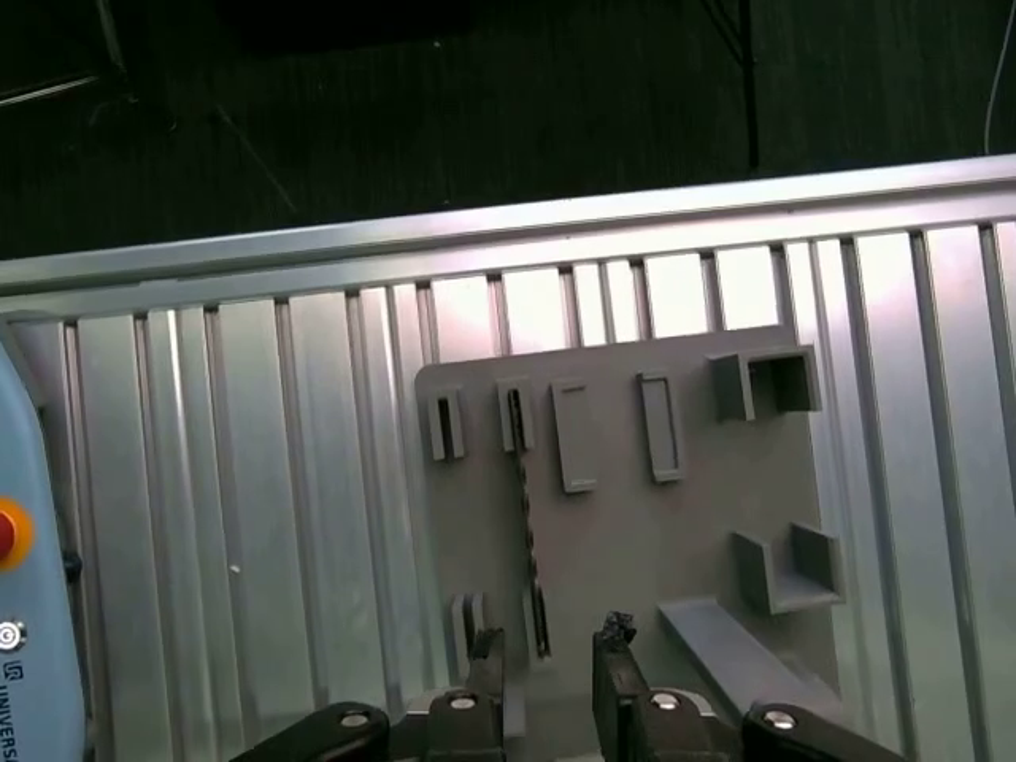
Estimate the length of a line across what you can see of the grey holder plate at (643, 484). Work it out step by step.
Physical size ≈ 20.5 cm
Edge pixels: (437, 568), (816, 524)
Size in the image = √((816 − 437)² + (568 − 524)²) = 382 px
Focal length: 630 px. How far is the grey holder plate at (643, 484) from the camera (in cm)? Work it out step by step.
Distance = focal length × physical size ÷ size in the image = 630 × 20.5 ÷ 382 = 33.8 cm
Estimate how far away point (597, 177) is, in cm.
115.2
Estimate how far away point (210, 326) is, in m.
0.348
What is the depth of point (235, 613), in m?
0.340
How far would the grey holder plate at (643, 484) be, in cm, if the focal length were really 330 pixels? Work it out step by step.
Distance = focal length × physical size ÷ size in the image = 330 × 20.5 ÷ 382 = 17.7 cm
